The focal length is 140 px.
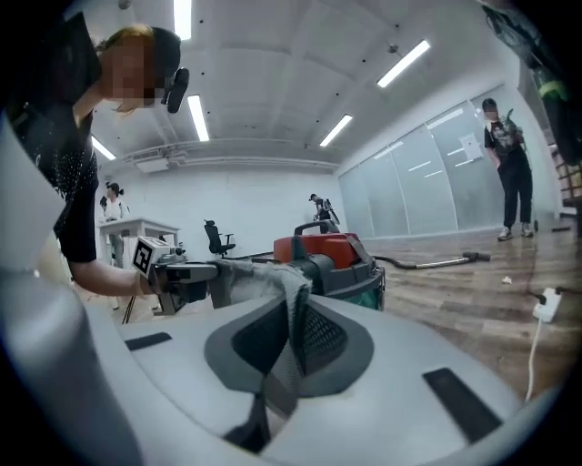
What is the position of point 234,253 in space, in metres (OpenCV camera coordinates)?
(-1.735, 0.699, 3.859)

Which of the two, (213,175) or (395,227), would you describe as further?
(213,175)

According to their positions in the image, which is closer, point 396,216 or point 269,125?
point 396,216

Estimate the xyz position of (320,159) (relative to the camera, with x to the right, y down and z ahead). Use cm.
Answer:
(106.3, -268.9, 489.3)

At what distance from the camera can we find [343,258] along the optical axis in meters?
0.274

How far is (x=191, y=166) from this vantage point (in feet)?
11.874

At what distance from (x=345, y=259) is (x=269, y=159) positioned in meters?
4.338

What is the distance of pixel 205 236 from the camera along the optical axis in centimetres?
363.2

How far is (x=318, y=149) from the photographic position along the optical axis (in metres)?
4.752

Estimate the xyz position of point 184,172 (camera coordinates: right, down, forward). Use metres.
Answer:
(-3.465, -1.831, 3.533)

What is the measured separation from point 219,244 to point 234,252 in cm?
56.2

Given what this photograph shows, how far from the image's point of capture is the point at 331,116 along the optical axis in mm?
3362

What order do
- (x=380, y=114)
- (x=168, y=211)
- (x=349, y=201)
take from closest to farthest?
1. (x=380, y=114)
2. (x=168, y=211)
3. (x=349, y=201)

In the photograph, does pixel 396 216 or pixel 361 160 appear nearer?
pixel 396 216

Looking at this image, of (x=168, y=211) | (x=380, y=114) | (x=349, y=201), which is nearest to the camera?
(x=380, y=114)

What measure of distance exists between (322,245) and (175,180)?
5146mm

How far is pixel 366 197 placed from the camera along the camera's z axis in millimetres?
3914

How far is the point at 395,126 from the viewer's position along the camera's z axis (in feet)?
8.331

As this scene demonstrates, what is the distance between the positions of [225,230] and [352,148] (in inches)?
191.79

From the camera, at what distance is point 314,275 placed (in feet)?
0.762

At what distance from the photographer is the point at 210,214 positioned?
3.735 m

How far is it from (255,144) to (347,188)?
3.535 m

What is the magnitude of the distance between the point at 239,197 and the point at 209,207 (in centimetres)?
95.5
